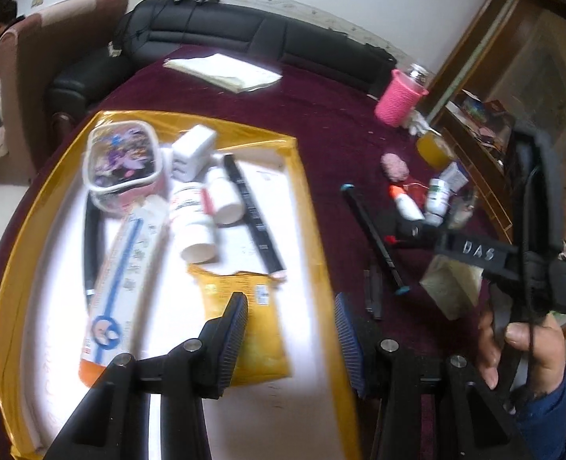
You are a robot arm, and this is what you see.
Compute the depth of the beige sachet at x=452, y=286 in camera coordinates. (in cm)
21.5 centimetres
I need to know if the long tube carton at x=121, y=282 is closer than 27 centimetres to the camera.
yes
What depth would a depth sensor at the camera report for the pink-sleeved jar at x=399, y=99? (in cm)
47.5 centimetres
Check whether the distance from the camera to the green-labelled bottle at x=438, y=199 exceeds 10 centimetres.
yes
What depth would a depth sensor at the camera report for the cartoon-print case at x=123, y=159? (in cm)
15.9 centimetres
